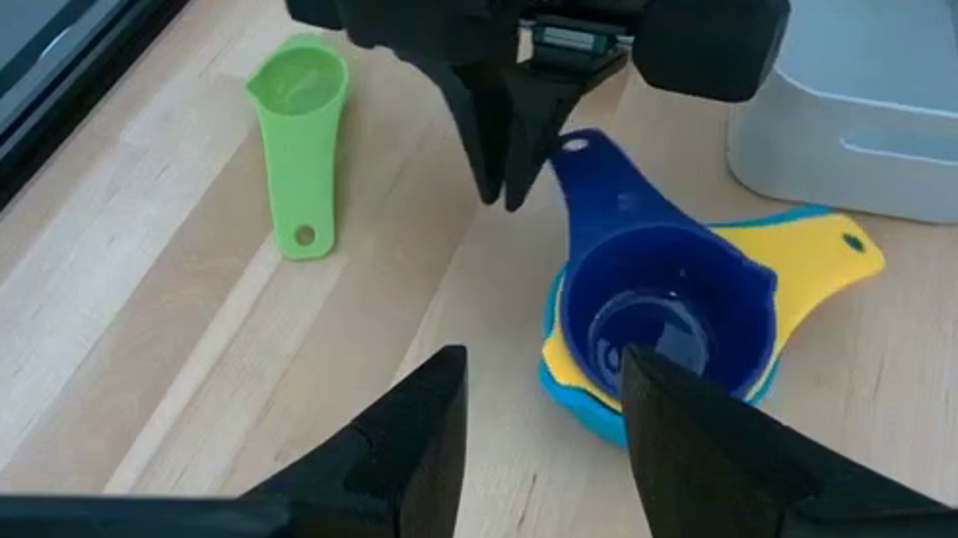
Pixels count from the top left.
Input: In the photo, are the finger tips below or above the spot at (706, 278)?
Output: Below
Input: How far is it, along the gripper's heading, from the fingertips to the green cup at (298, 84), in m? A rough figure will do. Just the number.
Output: 0.27
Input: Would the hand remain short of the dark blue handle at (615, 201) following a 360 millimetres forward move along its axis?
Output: No
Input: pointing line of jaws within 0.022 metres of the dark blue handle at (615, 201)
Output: No
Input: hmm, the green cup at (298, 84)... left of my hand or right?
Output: left
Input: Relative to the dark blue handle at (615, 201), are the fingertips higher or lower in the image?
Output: Lower
